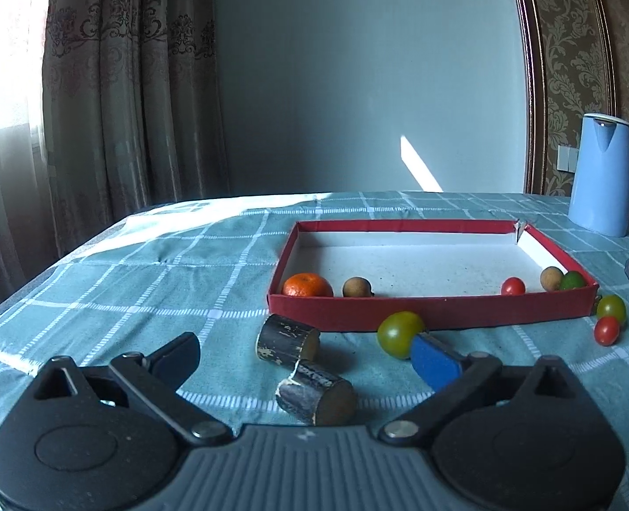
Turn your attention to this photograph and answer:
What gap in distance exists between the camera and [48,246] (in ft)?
2.08

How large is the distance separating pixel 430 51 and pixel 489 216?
2.690ft

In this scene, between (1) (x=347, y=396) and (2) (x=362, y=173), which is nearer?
(1) (x=347, y=396)

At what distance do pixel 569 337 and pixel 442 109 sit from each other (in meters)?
1.06

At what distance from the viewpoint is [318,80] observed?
45.00 inches

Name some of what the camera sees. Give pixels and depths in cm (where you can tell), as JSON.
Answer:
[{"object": "red-walled tray", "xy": [430, 314], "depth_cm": 23.9}, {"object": "small red tomato", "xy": [606, 330]}, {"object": "mandarin", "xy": [307, 284], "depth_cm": 26.4}, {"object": "longan", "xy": [355, 287], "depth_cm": 28.0}, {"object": "green tomato", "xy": [399, 333], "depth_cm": 21.5}, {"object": "green fruit", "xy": [573, 280], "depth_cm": 24.3}]

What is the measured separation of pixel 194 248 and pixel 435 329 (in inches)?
13.15

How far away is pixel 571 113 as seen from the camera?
809 mm

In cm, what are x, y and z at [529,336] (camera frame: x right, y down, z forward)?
(18.2, 6.8, 22.7)

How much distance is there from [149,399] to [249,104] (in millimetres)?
1371

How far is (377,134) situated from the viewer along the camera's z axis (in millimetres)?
1161

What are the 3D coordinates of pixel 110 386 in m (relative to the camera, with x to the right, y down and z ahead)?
(-0.060, 0.038, 0.077)

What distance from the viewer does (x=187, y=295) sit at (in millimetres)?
319

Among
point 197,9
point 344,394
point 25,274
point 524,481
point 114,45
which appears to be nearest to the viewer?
point 524,481

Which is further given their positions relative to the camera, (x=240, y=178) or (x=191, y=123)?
(x=240, y=178)

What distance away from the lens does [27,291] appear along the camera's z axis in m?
0.33

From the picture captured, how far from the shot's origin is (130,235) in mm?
514

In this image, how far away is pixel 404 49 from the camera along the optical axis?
39.68 inches
